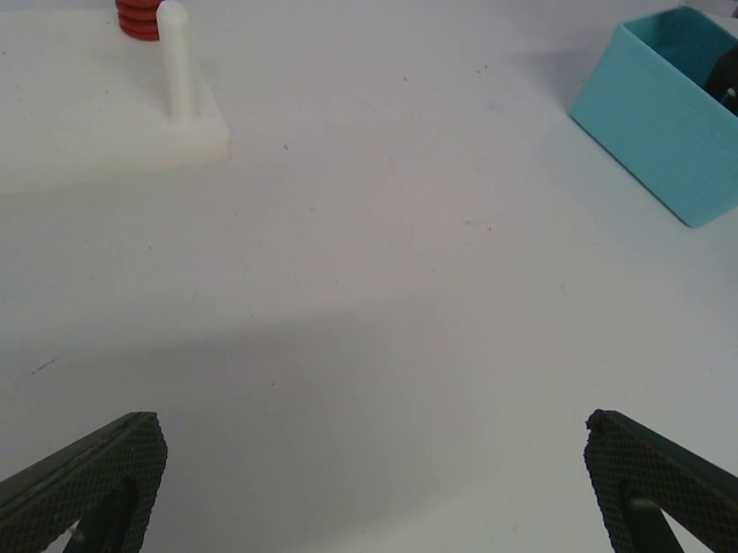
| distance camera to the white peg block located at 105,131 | 0.22 meters |
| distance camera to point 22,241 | 0.20 meters |
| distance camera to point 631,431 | 0.08 meters |
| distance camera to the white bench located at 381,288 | 0.23 meters |
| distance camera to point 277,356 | 0.20 meters |
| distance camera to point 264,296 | 0.21 meters |
